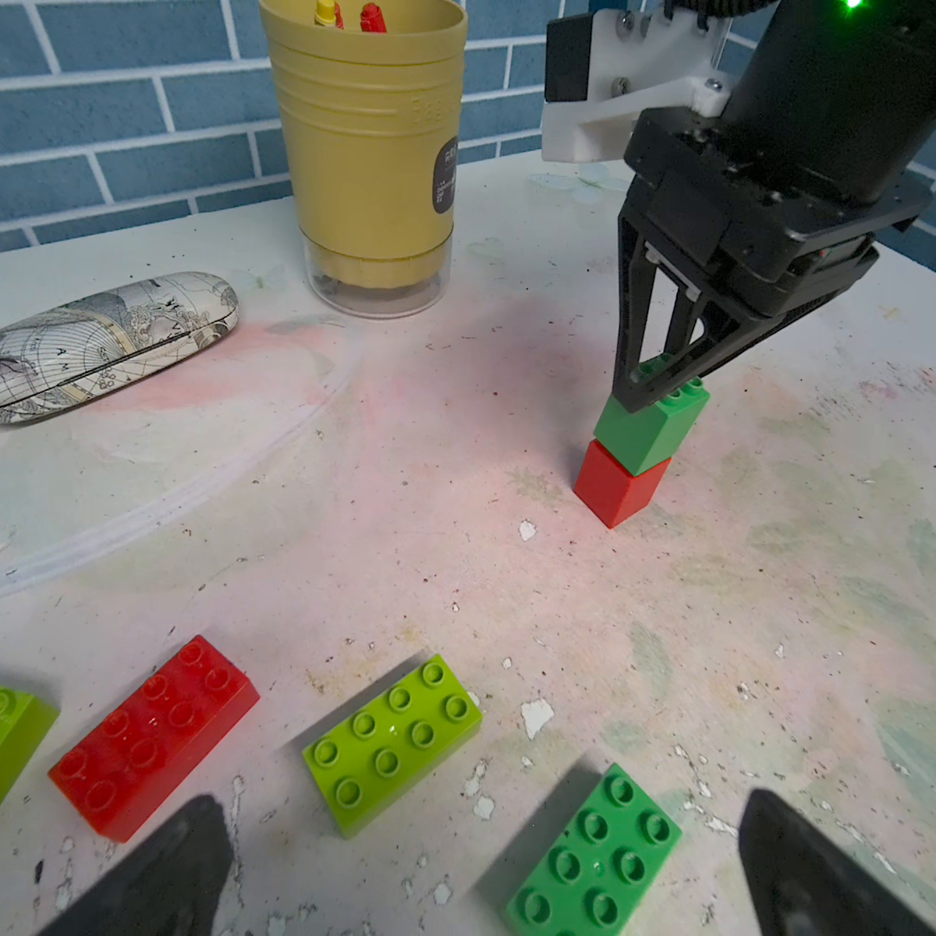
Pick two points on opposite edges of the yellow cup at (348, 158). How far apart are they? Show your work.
Actual size ≈ 10.4 cm
Endpoints: (288, 158), (457, 158)
Size in pixels = 457 − 288 = 169 px
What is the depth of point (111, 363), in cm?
30.1
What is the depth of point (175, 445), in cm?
30.0
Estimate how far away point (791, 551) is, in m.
0.296
